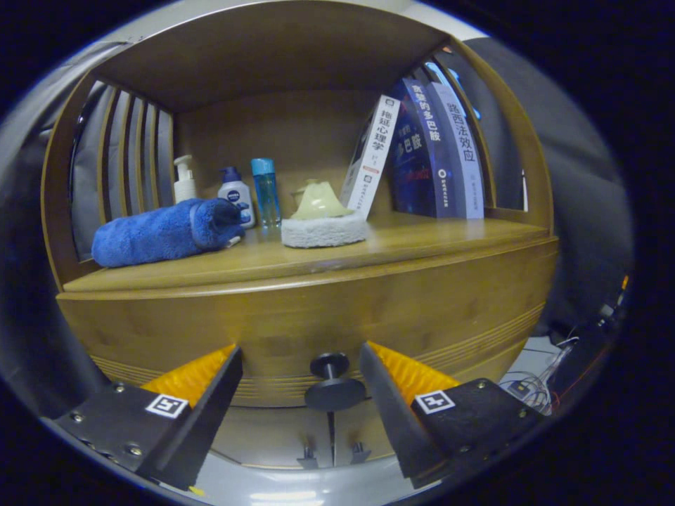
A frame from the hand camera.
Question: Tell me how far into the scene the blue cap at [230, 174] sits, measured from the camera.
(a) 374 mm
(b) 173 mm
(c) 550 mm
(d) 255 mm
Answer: a

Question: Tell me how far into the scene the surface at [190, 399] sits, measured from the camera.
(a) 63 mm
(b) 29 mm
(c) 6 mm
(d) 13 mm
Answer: a

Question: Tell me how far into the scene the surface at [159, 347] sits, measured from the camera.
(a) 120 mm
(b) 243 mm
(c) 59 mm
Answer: a

